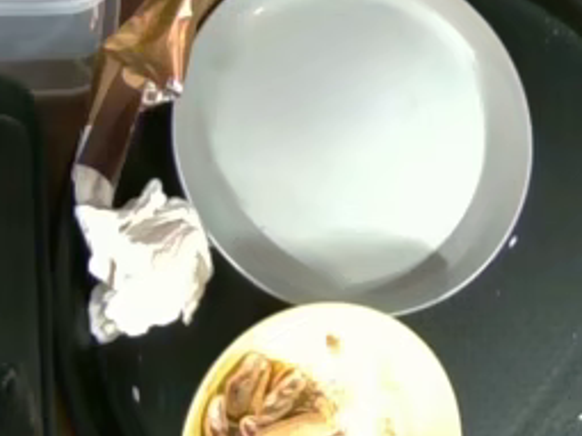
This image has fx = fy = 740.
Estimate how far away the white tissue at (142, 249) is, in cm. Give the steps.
True span ~ 5.4 cm
Edges: (133, 201), (157, 324)
Span in the image = sqrt((157 - 133)**2 + (324 - 201)**2) = 125 px
Depth = focal length * true span / span in the image = 740 * 5.4 / 125 = 32.0 cm
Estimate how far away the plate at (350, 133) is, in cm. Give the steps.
True span ~ 19.4 cm
Edges: (174, 111), (530, 151)
Span in the image = sqrt((530 - 174)**2 + (151 - 111)**2) = 358 px
Depth = focal length * true span / span in the image = 740 * 19.4 / 358 = 40.1 cm
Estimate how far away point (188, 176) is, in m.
0.340
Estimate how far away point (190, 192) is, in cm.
33.7
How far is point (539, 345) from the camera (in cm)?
40.0
